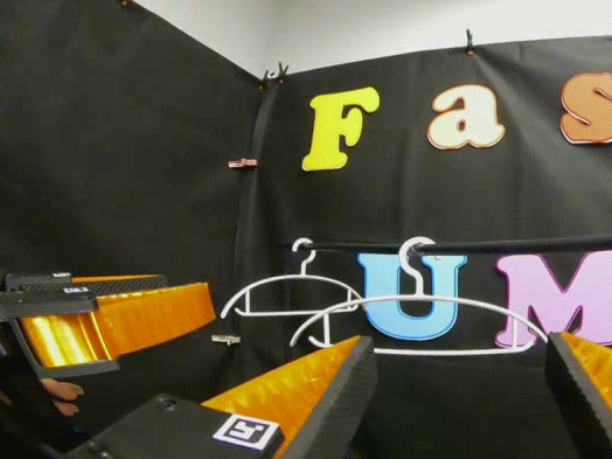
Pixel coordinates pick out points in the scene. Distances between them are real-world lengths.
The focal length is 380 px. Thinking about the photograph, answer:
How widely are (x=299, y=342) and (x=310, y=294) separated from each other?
195 mm

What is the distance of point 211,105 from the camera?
4.269ft

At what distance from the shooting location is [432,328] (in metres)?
0.954

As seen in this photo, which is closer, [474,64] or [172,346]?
[474,64]

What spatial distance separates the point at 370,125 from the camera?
1.154 meters

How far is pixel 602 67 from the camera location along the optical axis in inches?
28.20

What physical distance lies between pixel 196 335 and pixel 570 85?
148.3cm

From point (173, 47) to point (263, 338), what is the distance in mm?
1204

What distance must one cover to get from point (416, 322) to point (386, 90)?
2.755ft

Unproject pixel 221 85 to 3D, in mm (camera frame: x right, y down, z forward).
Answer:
(-366, -586, 1331)

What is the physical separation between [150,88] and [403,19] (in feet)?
4.246

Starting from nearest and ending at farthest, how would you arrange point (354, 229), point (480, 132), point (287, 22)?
1. point (480, 132)
2. point (354, 229)
3. point (287, 22)

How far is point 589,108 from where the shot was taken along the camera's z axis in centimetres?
73.9

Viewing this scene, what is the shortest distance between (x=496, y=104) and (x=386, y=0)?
126.8cm

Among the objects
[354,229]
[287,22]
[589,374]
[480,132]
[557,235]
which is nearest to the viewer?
[589,374]

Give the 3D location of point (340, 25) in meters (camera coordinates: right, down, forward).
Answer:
(0.105, -1.280, 1.823)

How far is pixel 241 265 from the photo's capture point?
1.353 meters

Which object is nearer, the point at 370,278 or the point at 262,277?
the point at 370,278

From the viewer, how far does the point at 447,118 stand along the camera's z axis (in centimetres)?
100.3

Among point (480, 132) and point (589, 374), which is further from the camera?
point (480, 132)

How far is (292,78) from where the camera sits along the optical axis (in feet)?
4.658

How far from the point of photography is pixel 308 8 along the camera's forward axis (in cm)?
202.9

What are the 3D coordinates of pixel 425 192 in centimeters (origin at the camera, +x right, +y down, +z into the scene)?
(33.9, -11.9, 101.5)
